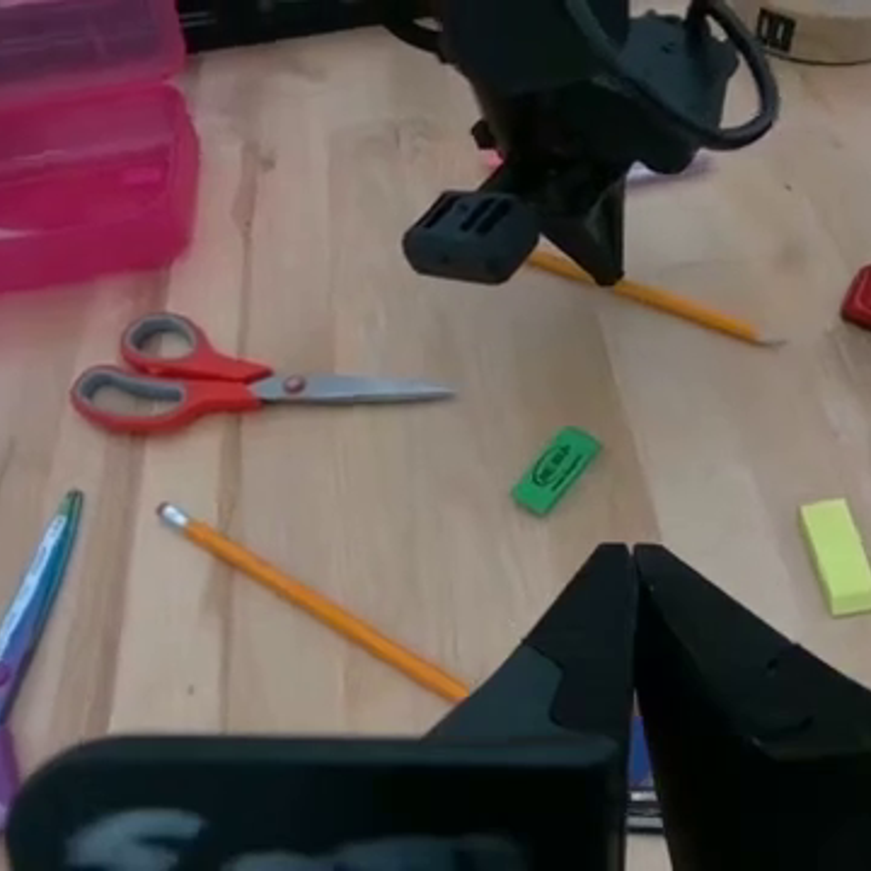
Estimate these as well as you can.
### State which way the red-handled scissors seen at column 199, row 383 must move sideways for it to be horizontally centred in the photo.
Right

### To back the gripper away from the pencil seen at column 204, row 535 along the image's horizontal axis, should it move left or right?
Right

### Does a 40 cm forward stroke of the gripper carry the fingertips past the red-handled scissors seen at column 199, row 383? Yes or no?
Yes

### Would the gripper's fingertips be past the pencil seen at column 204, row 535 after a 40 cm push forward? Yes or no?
Yes

